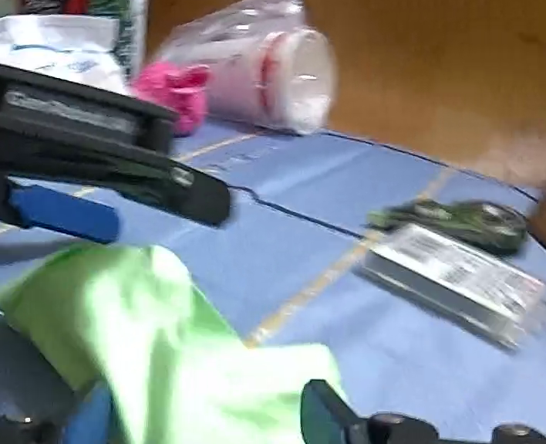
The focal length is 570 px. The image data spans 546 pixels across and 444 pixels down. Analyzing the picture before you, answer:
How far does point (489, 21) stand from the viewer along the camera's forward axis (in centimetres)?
45.7

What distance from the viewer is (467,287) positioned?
0.247 metres

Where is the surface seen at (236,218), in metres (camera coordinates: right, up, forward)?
(-0.020, 0.002, 0.314)

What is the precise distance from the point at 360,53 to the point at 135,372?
17.77 inches

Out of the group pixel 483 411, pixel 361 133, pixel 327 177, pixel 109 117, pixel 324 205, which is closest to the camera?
pixel 109 117

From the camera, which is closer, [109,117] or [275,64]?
[109,117]

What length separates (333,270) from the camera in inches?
10.78

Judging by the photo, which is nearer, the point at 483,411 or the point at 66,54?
the point at 483,411

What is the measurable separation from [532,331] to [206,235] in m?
0.169

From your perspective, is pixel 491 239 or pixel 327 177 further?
pixel 327 177

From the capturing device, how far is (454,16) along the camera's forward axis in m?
0.470

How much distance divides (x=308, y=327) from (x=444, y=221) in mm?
121

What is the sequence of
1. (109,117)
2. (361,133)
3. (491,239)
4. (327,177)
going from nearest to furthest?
(109,117), (491,239), (327,177), (361,133)

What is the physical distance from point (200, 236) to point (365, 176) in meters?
0.152

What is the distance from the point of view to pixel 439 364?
21.7 centimetres

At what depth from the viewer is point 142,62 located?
0.547 m

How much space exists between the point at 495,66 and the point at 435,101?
0.066 meters

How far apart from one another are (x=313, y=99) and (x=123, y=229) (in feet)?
0.839

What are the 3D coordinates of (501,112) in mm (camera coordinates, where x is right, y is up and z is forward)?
(204, 98, 475)

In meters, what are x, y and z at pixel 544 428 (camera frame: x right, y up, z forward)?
(0.102, -0.073, 0.185)

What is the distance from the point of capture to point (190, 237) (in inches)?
11.47

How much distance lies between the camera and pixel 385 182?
0.389 m

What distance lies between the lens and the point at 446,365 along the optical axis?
21.6 cm
